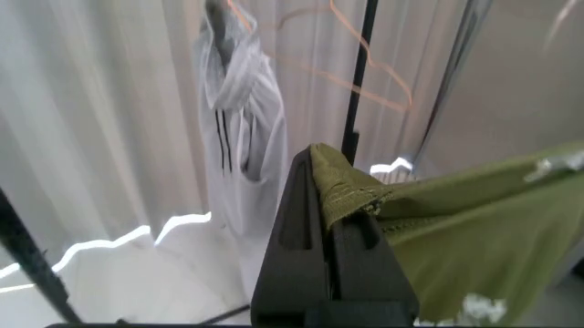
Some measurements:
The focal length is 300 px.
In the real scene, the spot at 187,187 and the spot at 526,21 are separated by 1.57 metres, point to point.
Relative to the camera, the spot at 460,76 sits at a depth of 1.46 metres.
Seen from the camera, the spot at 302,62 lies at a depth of 1.25 metres.
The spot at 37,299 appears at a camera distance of 1.11 metres.
